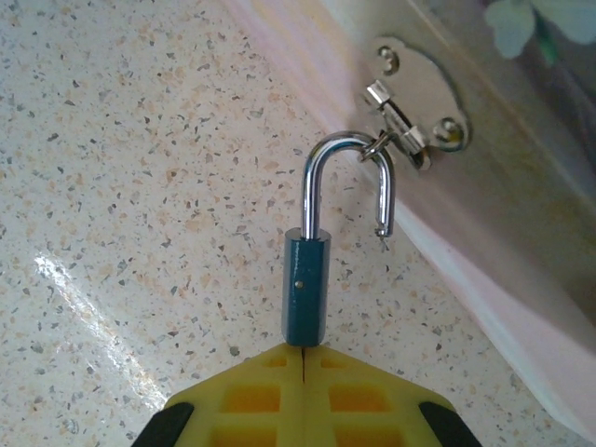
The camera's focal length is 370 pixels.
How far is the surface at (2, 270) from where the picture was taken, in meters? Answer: Looks like 0.131m.
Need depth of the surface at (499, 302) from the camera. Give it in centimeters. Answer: Depth: 9.5cm.
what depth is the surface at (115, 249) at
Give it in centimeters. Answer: Roughly 13.3cm.
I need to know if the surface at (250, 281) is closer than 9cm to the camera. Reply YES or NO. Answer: NO
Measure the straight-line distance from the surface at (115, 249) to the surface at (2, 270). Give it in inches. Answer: The distance is about 1.6in.
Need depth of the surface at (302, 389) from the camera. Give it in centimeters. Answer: The surface at (302, 389) sits about 6.8cm away.
